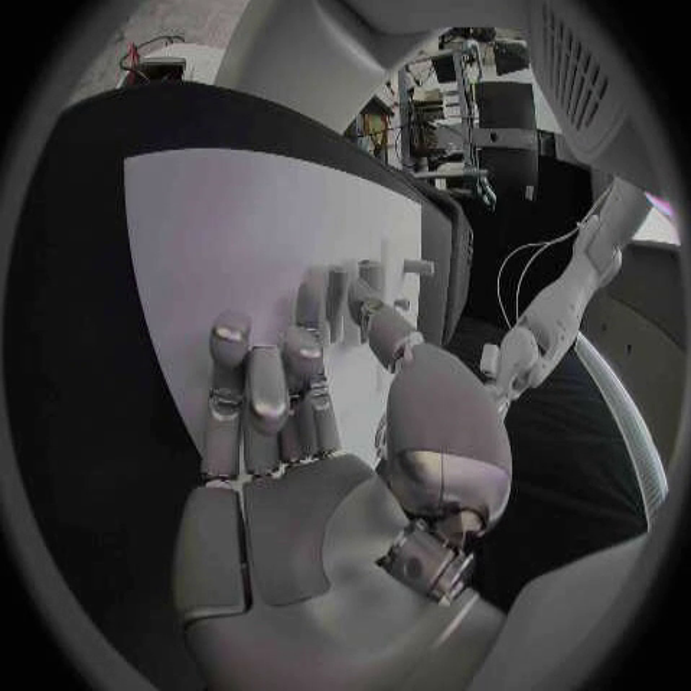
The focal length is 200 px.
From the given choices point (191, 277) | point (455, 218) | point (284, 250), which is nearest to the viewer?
point (191, 277)

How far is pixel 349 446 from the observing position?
0.243 m

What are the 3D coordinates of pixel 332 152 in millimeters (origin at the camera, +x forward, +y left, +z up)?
(132, 10, 131)

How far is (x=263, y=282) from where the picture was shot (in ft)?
0.369

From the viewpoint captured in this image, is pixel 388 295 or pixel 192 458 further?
pixel 388 295

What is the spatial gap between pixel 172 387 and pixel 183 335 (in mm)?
24

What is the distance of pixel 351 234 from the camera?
169mm

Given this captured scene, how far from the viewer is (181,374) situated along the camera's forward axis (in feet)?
0.265

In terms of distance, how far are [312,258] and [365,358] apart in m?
0.123

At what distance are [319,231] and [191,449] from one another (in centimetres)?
15.4

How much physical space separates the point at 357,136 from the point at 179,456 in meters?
1.449

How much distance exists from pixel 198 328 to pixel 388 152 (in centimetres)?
176.1

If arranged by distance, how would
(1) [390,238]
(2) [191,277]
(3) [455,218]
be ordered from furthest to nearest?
(3) [455,218] > (1) [390,238] > (2) [191,277]

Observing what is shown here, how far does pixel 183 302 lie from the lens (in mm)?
77

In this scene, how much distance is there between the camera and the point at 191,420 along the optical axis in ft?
0.289

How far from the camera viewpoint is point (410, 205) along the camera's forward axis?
267 mm

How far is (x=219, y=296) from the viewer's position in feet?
0.302

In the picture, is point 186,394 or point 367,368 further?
point 367,368

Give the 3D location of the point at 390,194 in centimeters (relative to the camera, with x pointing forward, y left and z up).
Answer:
(21.4, -5.8, 15.4)

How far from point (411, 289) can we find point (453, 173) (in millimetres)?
910

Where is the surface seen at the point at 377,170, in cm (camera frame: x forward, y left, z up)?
(18.6, -3.7, 16.0)

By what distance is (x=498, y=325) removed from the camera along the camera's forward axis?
2291 mm

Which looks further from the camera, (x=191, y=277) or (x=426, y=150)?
(x=426, y=150)
